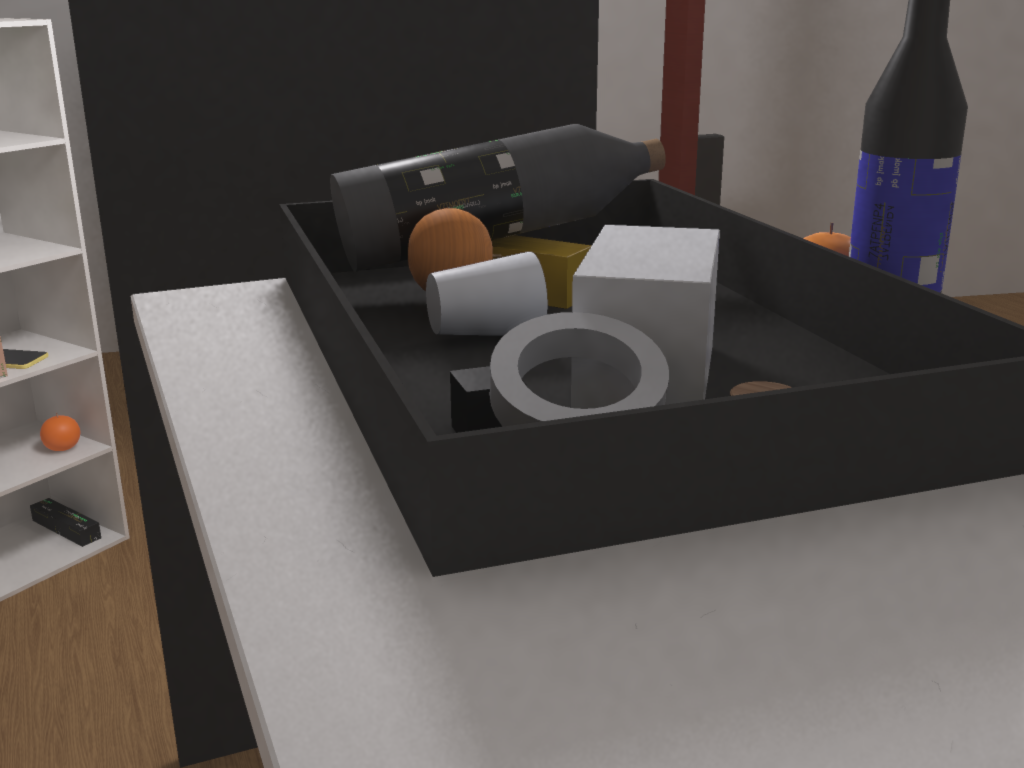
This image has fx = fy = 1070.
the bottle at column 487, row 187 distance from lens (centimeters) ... 94.6
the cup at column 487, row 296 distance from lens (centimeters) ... 84.3
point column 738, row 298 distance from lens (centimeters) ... 99.1
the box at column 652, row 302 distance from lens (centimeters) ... 70.0
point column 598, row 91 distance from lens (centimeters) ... 329.7
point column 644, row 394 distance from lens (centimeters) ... 64.0
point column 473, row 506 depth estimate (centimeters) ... 53.8
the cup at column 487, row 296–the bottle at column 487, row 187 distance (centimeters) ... 14.7
